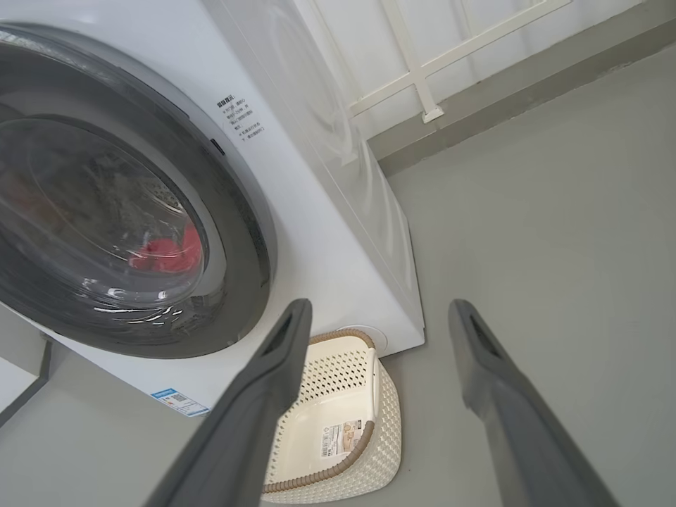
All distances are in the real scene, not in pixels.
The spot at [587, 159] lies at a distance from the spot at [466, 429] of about 25.0 inches.
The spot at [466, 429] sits 18.6 inches from the camera.
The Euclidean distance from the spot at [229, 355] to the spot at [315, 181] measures 15.6 inches.
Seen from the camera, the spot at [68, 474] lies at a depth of 37.8 inches.
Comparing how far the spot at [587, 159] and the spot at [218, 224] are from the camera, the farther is the spot at [587, 159].
